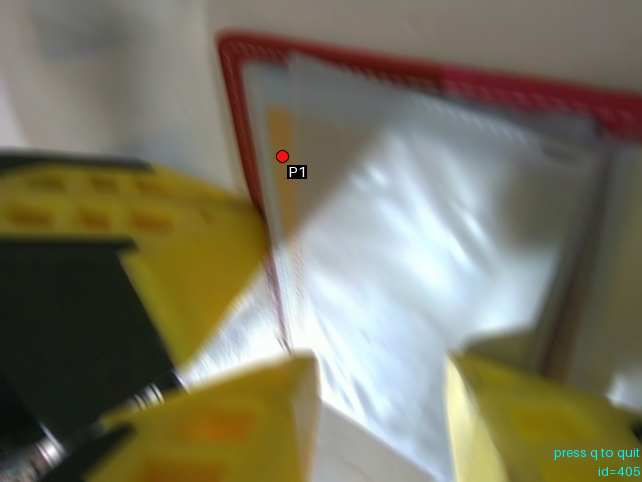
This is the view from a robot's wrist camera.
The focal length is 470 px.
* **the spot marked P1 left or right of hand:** left
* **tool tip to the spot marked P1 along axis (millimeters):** 34
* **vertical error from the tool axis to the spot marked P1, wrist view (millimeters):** 34 up
